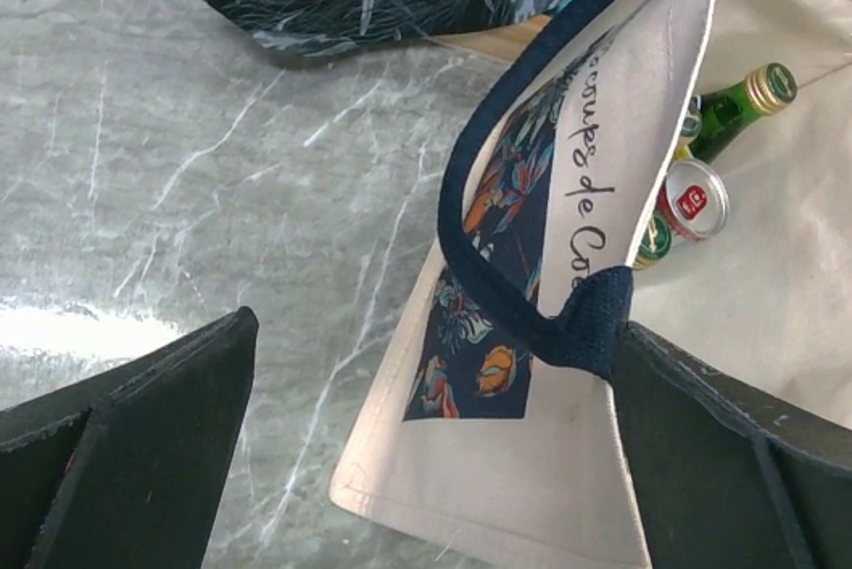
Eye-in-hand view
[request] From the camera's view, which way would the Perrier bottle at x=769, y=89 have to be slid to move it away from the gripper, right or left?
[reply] Right
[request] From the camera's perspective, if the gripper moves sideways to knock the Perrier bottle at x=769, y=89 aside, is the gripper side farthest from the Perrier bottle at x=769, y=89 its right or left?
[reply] Left
